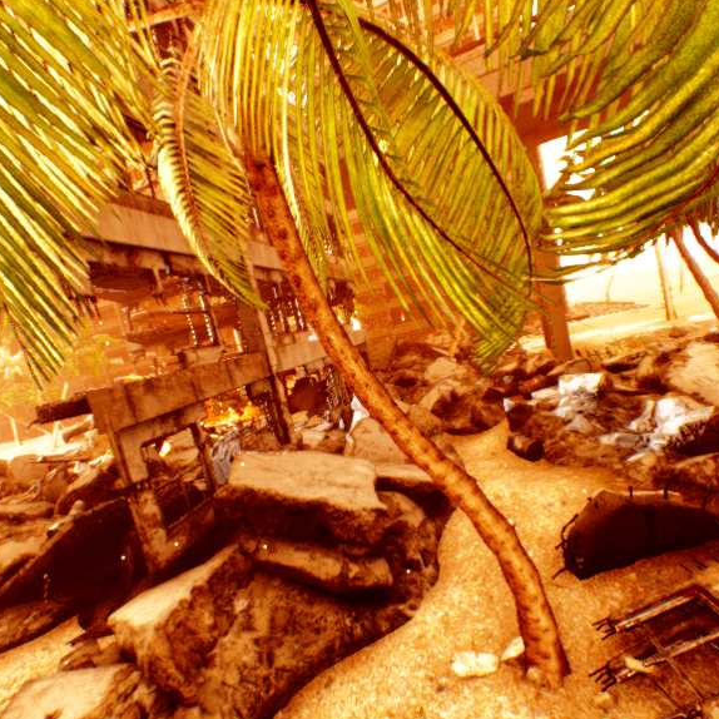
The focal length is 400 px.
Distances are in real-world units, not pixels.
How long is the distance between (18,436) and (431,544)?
6957 cm

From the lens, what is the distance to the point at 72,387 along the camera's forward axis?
219ft

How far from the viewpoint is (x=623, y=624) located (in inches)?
179

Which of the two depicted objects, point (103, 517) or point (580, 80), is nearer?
point (580, 80)

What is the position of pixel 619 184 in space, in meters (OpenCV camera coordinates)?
(0.82, -0.55, 1.30)

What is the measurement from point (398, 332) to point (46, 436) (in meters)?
54.8

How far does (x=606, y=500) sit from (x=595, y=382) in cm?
525

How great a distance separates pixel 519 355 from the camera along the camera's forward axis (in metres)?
15.7

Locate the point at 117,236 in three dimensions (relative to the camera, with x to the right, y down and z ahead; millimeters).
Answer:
(-4096, -2068, 6801)

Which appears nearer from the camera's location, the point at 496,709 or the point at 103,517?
the point at 496,709

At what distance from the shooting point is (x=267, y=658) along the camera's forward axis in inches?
203

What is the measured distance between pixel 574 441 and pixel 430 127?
30.7 feet

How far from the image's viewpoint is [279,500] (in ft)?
21.3

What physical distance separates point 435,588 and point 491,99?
6421mm

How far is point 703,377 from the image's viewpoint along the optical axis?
383 inches

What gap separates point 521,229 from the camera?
242 cm

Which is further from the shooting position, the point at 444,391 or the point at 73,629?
the point at 444,391

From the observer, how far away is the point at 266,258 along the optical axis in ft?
38.4

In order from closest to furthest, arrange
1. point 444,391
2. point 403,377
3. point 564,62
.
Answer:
point 564,62, point 444,391, point 403,377

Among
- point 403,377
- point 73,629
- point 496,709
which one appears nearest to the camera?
point 496,709

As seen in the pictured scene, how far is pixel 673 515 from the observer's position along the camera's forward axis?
5492mm

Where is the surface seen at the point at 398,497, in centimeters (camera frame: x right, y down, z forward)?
(74, 263, 748)

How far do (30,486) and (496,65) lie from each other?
3093cm
